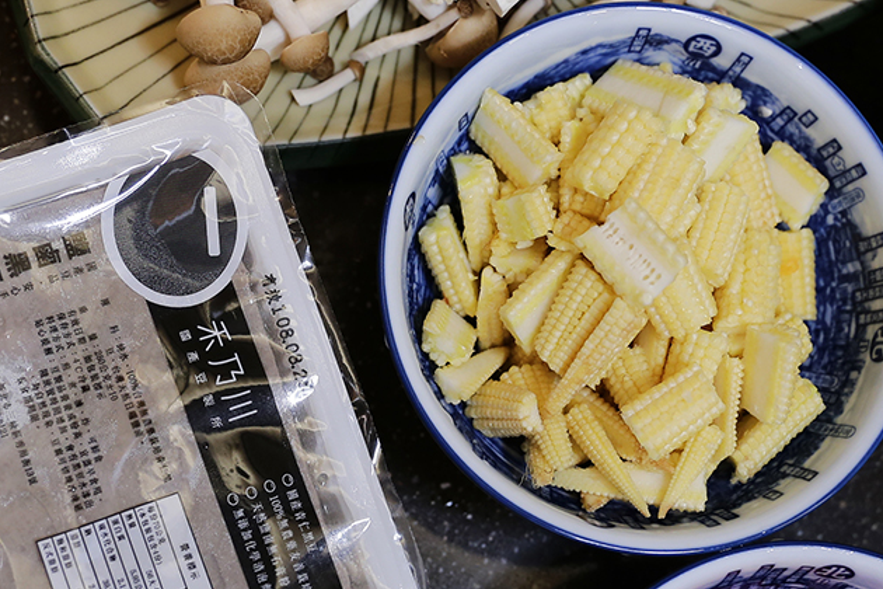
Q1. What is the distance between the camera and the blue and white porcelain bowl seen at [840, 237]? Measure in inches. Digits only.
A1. 11.3

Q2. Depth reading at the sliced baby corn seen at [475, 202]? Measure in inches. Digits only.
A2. 10.6

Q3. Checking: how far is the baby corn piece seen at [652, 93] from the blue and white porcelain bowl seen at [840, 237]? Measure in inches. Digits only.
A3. 2.2

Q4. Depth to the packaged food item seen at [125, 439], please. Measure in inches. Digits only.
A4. 10.4

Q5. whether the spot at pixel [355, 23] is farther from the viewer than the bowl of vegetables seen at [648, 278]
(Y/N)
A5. Y

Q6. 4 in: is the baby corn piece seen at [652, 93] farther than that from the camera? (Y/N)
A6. Y

